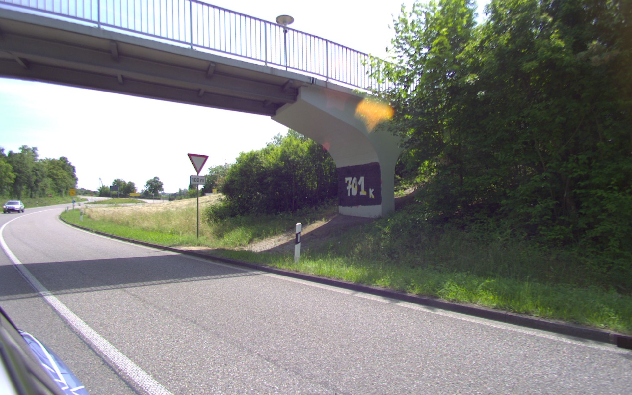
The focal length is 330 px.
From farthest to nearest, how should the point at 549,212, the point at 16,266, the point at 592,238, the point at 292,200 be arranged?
the point at 292,200
the point at 16,266
the point at 549,212
the point at 592,238

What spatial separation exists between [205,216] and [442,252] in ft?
39.0

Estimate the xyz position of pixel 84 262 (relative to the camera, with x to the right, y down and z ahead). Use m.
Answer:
(-5.94, 1.68, 8.62)

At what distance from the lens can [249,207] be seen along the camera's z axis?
52.7 feet

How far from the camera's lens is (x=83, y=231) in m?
19.2

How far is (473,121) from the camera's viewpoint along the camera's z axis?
9.25 meters

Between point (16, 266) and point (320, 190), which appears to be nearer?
point (16, 266)

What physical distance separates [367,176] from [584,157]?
6130 mm

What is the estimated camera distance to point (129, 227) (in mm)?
19384

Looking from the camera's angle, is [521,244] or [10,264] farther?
[10,264]

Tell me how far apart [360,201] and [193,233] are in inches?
313

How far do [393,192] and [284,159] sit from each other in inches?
214

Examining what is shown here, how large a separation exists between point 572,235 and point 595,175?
50.8 inches

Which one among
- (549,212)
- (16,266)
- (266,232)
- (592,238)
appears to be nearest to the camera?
(592,238)

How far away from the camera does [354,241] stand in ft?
30.1

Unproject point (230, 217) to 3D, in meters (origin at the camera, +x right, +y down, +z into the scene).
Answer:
(-4.04, 1.02, 16.58)

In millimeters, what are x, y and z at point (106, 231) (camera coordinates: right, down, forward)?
(-10267, 1725, 16489)

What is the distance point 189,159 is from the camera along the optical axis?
1188 centimetres

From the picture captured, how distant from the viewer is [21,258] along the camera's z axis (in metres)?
9.27

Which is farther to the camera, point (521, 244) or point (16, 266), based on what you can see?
point (16, 266)

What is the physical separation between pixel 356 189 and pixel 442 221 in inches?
157

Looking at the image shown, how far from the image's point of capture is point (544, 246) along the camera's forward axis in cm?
712

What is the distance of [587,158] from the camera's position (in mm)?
7991
